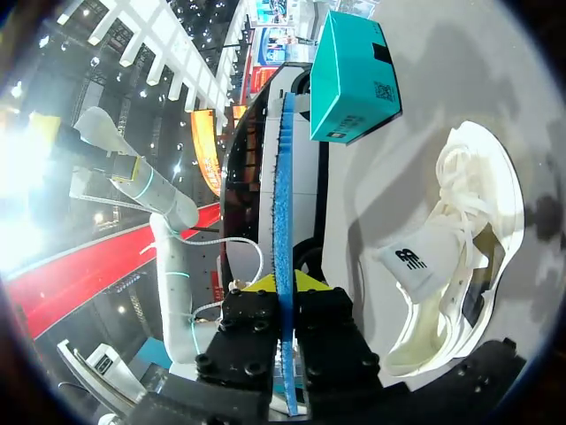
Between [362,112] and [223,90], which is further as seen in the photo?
[223,90]

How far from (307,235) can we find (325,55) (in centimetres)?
242.3

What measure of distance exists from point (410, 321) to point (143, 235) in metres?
5.64

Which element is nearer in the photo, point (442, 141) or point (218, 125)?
point (442, 141)

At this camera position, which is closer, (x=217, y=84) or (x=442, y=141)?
(x=442, y=141)

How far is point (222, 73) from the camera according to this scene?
5309 mm

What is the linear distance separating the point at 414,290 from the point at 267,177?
2539 millimetres

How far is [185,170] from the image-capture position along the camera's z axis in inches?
210.17

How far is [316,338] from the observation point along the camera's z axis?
0.06 meters

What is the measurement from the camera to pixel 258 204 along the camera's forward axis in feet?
8.66

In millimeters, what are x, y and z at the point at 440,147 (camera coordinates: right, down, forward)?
(237, -87, 207)

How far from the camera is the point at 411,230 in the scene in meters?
0.29

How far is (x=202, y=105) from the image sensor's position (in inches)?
213.49

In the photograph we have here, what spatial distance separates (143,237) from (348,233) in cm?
541.0

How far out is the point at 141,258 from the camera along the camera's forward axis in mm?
3887

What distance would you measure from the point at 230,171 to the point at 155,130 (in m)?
3.81

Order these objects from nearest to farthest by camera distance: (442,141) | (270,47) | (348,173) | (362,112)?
(442,141)
(362,112)
(348,173)
(270,47)

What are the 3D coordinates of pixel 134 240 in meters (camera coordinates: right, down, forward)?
(-4.064, 0.976, 3.721)

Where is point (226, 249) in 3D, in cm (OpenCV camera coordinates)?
(-90.8, 68.3, 267.1)

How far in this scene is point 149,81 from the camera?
345.8 cm

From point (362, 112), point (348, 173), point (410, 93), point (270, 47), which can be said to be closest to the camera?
point (410, 93)

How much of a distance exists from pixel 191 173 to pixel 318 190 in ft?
14.80

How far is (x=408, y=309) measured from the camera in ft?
0.83
